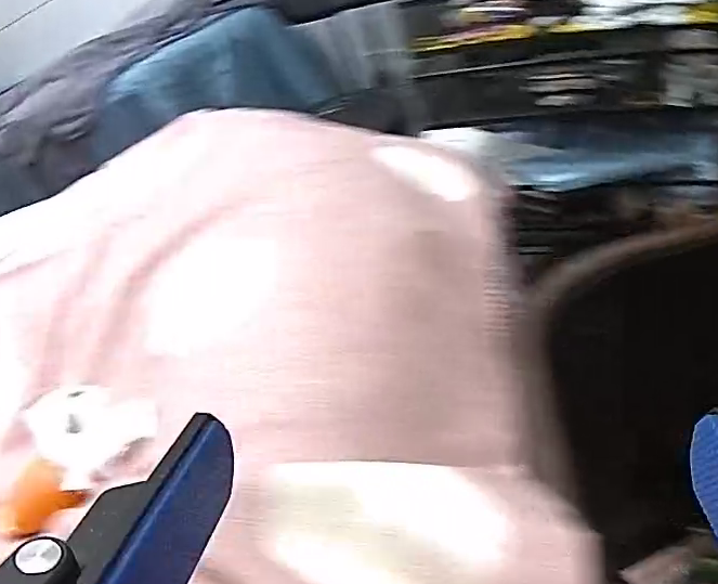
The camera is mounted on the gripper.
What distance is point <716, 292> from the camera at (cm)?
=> 33.1 cm
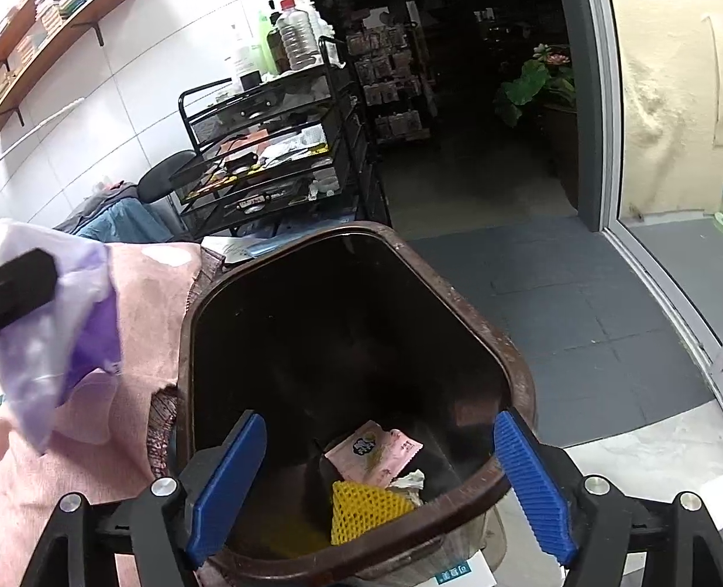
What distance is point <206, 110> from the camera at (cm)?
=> 67.2 cm
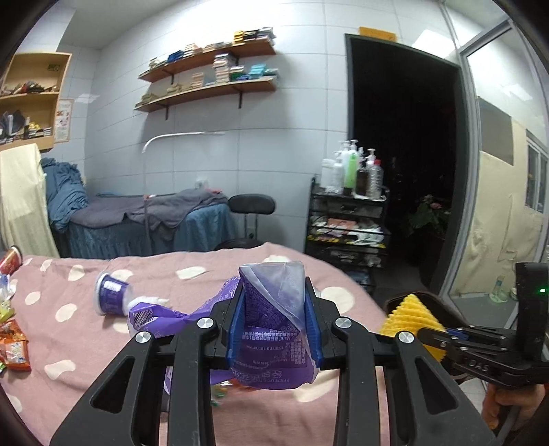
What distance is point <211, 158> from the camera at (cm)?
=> 144.4 cm
